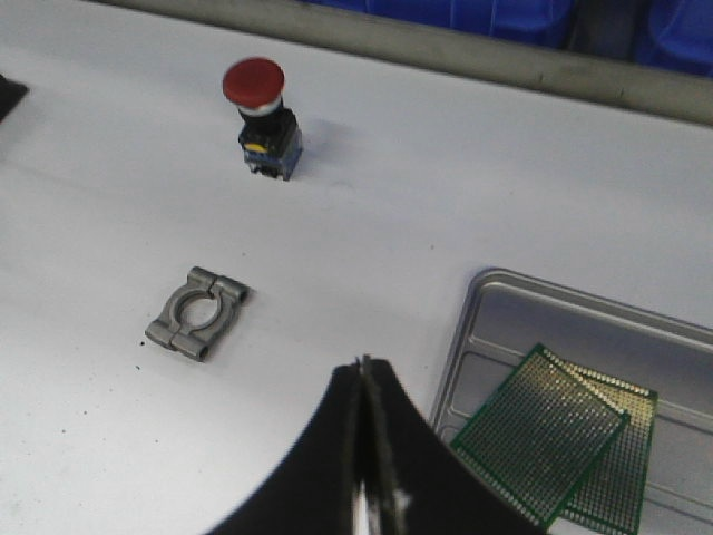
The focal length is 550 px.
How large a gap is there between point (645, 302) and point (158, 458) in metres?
0.295

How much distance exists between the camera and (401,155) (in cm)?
40.0

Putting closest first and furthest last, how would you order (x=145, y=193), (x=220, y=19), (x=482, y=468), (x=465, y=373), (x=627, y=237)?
(x=482, y=468), (x=465, y=373), (x=627, y=237), (x=145, y=193), (x=220, y=19)

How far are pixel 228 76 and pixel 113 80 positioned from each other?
6.86 inches

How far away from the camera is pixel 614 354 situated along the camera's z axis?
0.314 meters

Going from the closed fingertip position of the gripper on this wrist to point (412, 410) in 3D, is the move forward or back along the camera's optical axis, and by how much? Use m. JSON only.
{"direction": "back", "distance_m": 0.026}

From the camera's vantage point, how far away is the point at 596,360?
31.3 cm

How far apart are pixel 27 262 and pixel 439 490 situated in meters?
0.383

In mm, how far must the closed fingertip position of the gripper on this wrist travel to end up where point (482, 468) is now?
200

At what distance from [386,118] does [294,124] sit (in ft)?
0.256

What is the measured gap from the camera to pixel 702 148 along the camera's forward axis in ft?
1.262

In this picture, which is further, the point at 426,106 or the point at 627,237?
the point at 426,106

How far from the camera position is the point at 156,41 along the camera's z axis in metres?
0.479

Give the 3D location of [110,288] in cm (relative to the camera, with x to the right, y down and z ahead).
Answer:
(-15.8, 2.2, 36.0)

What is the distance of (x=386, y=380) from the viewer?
10.2 cm

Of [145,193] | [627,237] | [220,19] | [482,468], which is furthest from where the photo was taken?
[220,19]

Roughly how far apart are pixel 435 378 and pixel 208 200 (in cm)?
20.0

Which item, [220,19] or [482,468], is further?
[220,19]

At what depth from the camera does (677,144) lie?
388 mm

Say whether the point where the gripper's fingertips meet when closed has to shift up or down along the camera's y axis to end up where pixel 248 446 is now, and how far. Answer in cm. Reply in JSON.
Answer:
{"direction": "down", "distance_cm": 7.3}

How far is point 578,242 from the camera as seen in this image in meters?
0.354

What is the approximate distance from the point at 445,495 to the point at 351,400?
0.095 ft

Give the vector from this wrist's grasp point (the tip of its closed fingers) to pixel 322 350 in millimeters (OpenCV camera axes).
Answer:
(-21, 25, 212)

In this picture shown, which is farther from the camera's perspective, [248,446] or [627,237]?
[627,237]

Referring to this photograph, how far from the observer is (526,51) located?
0.396 m

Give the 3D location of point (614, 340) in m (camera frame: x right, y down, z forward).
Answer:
(0.150, 0.049, 0.318)

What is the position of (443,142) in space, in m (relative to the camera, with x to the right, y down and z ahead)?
(0.067, -0.083, 0.404)
